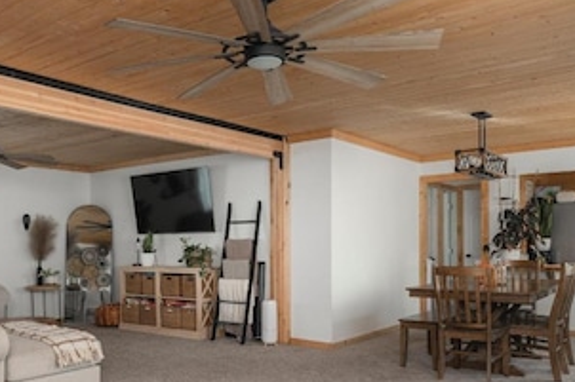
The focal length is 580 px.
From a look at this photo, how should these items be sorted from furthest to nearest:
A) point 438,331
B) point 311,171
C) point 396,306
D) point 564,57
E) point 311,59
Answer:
1. point 396,306
2. point 311,171
3. point 438,331
4. point 564,57
5. point 311,59

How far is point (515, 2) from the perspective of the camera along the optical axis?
3.30 meters

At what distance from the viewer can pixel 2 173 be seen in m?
7.92

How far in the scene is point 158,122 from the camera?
5.32 meters

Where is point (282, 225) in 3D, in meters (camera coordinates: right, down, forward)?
(-0.08, 0.42, 6.87)

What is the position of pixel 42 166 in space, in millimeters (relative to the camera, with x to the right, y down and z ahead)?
(-3729, -377, 8445)

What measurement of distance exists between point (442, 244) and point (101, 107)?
600 centimetres

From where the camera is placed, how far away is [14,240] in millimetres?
7963

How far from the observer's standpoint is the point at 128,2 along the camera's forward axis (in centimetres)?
305

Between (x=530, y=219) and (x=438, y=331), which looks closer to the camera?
(x=438, y=331)

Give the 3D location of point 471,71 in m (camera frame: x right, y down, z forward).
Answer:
(1.30, -0.85, 4.49)

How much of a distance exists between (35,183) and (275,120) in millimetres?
4348

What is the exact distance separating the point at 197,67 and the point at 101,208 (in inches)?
215

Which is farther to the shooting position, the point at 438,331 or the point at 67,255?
the point at 67,255

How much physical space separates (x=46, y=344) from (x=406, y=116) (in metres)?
4.04

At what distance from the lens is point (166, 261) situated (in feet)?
26.8

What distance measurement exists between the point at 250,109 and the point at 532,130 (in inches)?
131

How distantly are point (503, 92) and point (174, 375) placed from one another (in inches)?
146

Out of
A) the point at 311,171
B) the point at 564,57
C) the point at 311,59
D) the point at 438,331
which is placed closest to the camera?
the point at 311,59

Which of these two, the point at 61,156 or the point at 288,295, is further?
the point at 61,156

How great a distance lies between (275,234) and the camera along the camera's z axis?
6.93 meters

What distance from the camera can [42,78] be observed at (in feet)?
14.0

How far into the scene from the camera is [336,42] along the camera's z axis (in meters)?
2.67
